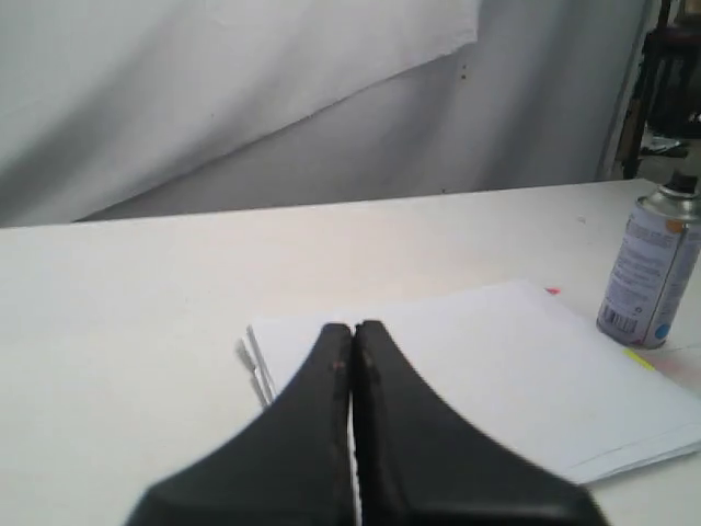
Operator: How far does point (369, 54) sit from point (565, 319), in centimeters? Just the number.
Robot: 62.4
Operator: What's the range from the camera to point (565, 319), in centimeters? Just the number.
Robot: 52.5
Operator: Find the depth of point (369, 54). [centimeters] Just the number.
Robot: 96.5
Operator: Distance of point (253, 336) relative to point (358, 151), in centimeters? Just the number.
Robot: 65.8
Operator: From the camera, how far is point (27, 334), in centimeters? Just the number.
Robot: 45.3
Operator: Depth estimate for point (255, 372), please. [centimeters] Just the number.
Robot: 42.6
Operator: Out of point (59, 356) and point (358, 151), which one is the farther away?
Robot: point (358, 151)
